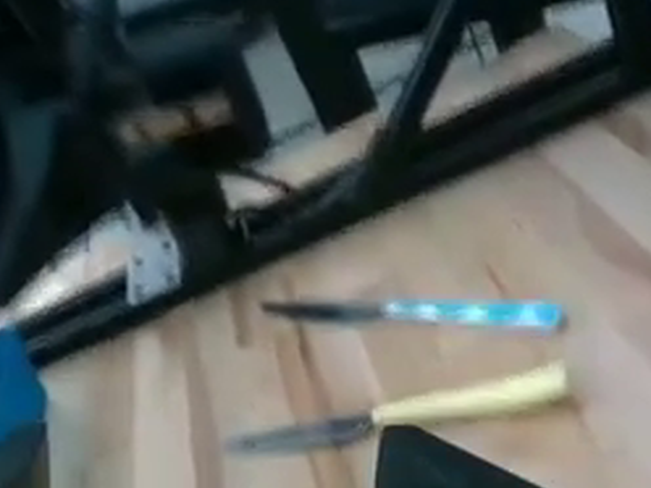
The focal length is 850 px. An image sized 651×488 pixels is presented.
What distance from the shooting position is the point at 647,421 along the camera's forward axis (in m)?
0.462

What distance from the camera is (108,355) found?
0.693m

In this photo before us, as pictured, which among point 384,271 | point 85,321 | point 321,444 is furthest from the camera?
point 85,321

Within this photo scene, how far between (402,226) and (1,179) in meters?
0.413

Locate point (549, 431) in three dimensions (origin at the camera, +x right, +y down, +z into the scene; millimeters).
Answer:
(115, 100, 476)

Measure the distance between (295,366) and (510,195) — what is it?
205mm

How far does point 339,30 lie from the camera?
92.3 centimetres

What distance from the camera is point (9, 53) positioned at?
320mm

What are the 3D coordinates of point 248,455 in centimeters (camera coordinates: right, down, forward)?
(-5.0, 13.6, 54.0)

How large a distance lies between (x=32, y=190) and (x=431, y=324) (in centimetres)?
34.0

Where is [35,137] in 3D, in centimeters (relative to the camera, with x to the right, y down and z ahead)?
(-10.6, -4.0, 30.3)

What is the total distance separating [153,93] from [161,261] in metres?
0.428

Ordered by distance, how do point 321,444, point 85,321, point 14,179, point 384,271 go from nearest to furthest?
point 14,179, point 321,444, point 384,271, point 85,321

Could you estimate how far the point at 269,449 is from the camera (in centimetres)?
53.6

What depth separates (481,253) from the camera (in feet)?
2.045

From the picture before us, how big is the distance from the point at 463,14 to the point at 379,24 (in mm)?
245

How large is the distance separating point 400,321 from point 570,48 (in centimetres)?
32.3

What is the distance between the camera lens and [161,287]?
71.3 centimetres

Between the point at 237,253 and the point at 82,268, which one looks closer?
the point at 237,253

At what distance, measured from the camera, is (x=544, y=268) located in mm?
586

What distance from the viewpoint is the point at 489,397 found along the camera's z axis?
1.642ft

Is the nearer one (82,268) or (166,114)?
(166,114)

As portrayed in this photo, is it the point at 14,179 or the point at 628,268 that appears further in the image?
the point at 628,268
